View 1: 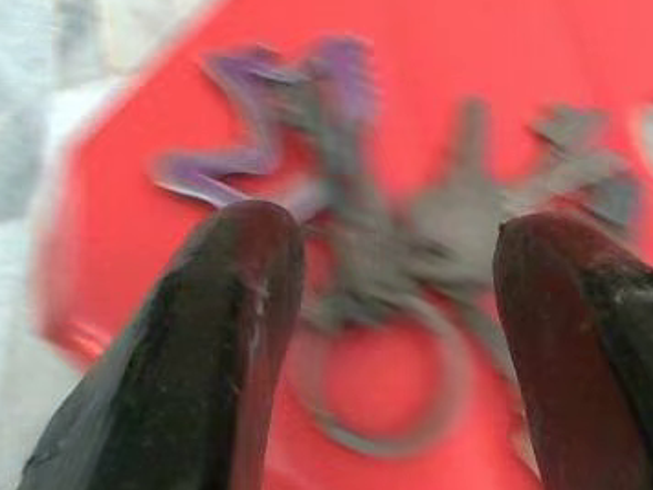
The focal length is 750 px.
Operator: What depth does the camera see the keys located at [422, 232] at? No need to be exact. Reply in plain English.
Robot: The keys located at [422, 232] sit about 17 cm away.
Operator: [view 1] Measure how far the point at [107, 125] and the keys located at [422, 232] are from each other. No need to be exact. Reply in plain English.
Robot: Roughly 8 cm.
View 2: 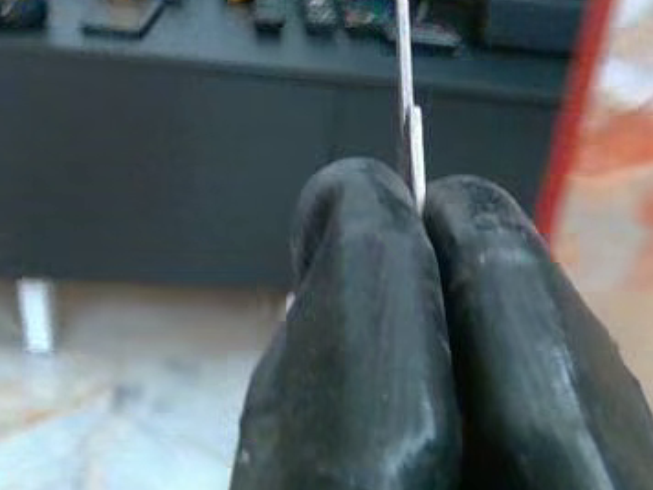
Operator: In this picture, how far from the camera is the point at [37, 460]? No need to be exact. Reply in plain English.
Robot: Its depth is about 104 cm.
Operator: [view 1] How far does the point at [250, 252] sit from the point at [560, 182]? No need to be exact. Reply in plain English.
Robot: Roughly 12 cm.
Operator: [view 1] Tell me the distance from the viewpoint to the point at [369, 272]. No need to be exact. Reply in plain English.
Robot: I'd say 17 cm.
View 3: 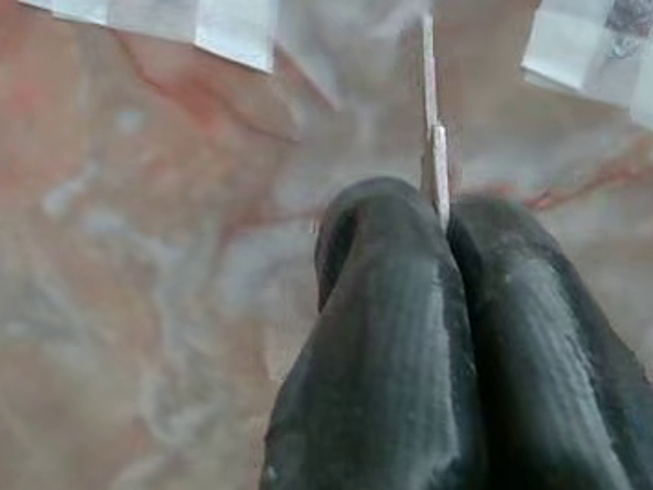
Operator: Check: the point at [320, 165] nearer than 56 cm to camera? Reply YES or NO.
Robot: YES
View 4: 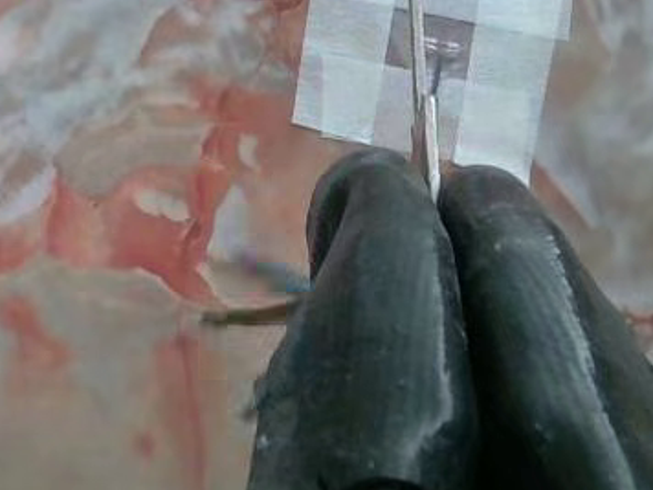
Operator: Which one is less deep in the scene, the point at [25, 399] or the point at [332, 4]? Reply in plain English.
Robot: the point at [332, 4]
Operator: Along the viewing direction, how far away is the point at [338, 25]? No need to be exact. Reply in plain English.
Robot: Depth: 29 cm.
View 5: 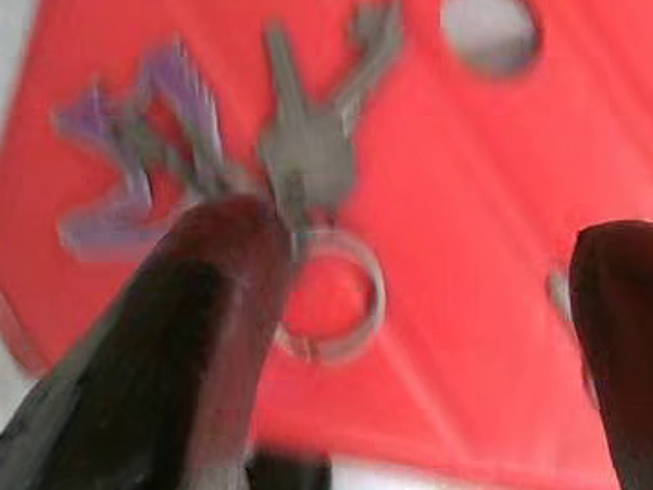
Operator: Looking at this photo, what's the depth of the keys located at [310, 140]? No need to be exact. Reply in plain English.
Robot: Depth: 20 cm.
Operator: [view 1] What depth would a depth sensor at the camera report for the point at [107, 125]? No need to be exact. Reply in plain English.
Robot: The point at [107, 125] sits about 19 cm away.
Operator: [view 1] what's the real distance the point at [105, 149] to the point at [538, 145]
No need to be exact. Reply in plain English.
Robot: That's roughly 11 cm.
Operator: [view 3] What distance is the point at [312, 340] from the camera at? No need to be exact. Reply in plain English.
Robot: 7 cm or so.
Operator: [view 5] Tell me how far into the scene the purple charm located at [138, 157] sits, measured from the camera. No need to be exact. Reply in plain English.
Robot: About 20 cm from the camera.
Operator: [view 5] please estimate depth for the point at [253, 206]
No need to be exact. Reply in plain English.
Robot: It's roughly 10 cm from the lens.
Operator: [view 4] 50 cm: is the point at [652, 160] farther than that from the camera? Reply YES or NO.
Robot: NO
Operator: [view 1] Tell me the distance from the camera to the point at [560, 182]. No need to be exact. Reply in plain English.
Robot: Looks like 18 cm.
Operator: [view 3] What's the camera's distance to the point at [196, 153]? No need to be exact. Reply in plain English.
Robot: 32 cm or so.
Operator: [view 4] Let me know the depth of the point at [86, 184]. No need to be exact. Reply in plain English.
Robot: That's 32 cm.
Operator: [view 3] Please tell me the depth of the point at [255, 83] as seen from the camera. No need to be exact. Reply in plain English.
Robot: Looks like 31 cm.
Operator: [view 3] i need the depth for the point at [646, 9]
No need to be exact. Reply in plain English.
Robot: Around 33 cm.
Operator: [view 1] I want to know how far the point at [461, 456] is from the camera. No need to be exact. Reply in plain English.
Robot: 16 cm, roughly.
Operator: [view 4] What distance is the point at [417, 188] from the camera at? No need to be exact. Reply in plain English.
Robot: 8 cm or so.
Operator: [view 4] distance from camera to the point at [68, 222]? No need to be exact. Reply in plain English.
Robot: It's about 33 cm away.
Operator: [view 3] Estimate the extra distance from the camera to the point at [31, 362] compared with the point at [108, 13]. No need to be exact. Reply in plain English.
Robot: It's 5 cm farther away.
